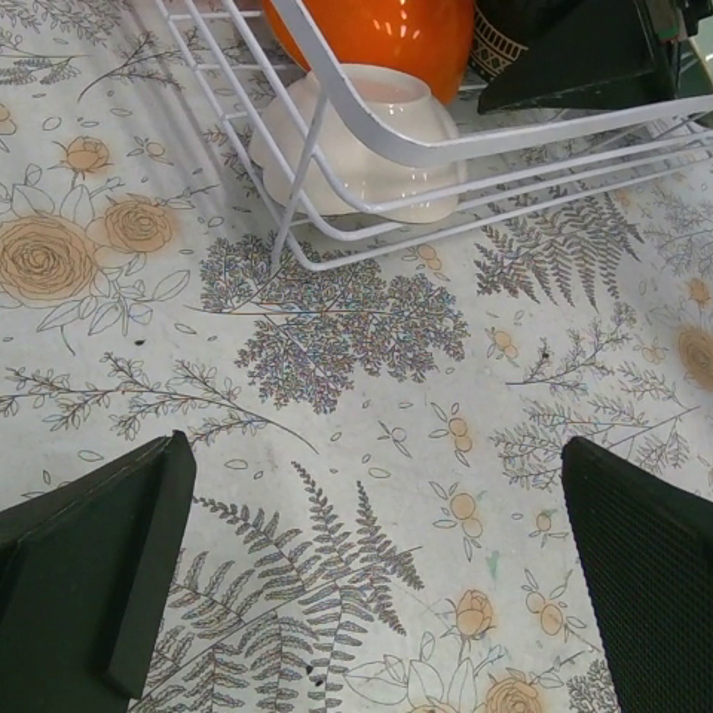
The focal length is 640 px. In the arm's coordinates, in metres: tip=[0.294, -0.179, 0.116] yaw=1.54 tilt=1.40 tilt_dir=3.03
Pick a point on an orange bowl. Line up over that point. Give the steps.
Orange bowl: pixel (407, 36)
Where the gripper would land: (253, 542)
Offset right in the image ≈ 0.031 m
Offset up in the image ≈ 0.222 m
Image right, in the arm's axes = (cos(yaw), sin(yaw)) = (cos(1.54), sin(1.54)) = (0.031, 1.000)
Image up, in the arm's axes = (-sin(yaw), cos(yaw)) = (-1.000, 0.031)
Move = offset right × image right + offset up × image up = 0.031 × (0.031, 1.000) + 0.222 × (-1.000, 0.031) = (-0.221, 0.038) m
Goal = tip + move = (0.294, -0.179) + (-0.221, 0.038) = (0.073, -0.141) m
Distance to move = √((-0.221)² + 0.038²) = 0.224 m
Lined up before moving (within 0.02 m)? 0.224 ≥ 0.02, so no
